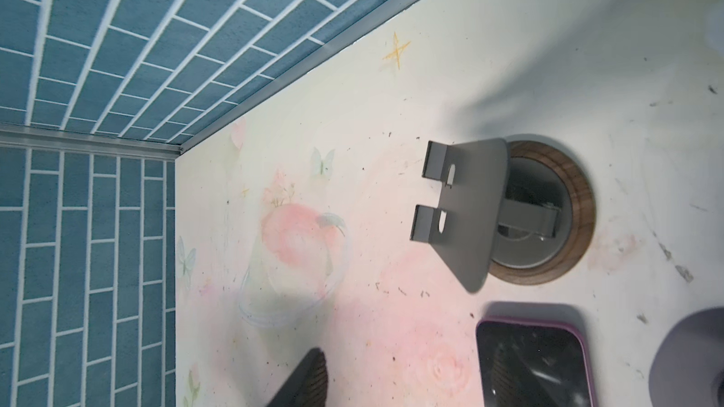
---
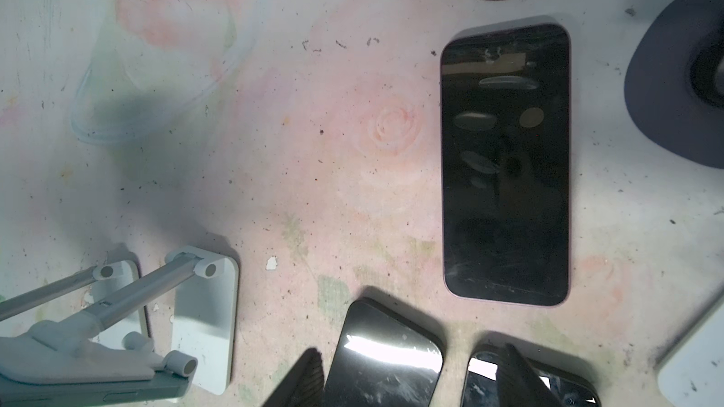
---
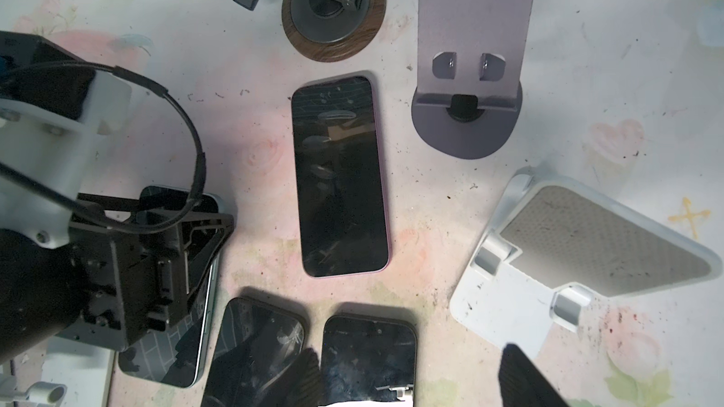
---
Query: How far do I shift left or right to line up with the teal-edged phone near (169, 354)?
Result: Compared with the fingertips, the teal-edged phone near (169, 354) sits off to the side by 19.1 cm left.
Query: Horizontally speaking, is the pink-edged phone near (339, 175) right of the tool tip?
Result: no
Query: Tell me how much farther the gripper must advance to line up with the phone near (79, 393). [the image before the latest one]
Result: Only counting the approach direction, the phone near (79, 393) is forward of the fingertip plane by 3.7 cm.
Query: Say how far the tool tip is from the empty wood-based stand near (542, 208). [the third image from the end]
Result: From the end effector fingertips to the empty wood-based stand near (542, 208) it is 13.3 cm.
